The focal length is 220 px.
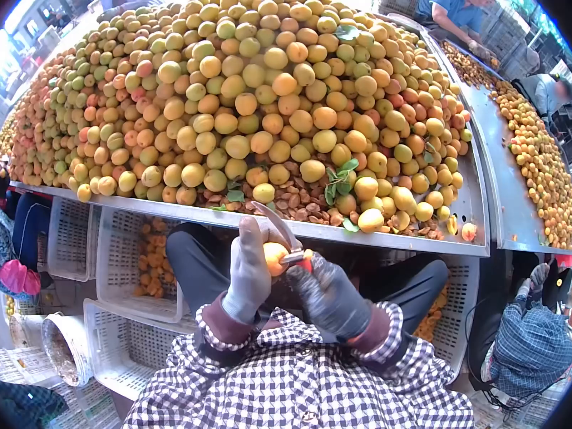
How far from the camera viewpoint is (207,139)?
375mm

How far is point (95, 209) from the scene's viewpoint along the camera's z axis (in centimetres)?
60.2

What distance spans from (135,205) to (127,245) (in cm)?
45.8

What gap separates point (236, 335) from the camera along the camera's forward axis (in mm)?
240

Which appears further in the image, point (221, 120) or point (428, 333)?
point (428, 333)

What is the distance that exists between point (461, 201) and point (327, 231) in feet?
1.453

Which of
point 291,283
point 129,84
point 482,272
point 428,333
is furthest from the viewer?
point 428,333

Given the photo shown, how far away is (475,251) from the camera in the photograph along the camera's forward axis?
385 millimetres

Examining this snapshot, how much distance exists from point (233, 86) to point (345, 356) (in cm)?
50.6

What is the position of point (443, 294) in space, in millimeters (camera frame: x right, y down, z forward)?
(643, 319, 675)

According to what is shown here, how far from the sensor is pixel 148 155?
1.303 ft

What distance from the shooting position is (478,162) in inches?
17.69

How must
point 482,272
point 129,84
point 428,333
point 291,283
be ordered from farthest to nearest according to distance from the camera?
1. point 428,333
2. point 482,272
3. point 129,84
4. point 291,283

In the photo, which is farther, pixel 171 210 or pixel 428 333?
pixel 428 333

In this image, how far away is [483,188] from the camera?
42.5 cm

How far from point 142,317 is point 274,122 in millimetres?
638

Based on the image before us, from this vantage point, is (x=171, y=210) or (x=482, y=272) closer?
(x=171, y=210)

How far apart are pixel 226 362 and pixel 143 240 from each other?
0.757 metres

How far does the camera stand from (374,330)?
21.6cm

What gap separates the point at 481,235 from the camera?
0.426 metres

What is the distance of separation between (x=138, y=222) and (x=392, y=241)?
931 millimetres

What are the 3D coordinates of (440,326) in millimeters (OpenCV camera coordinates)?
(660, 466, 666)

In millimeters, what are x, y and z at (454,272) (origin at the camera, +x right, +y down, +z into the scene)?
(716, 241, 700)
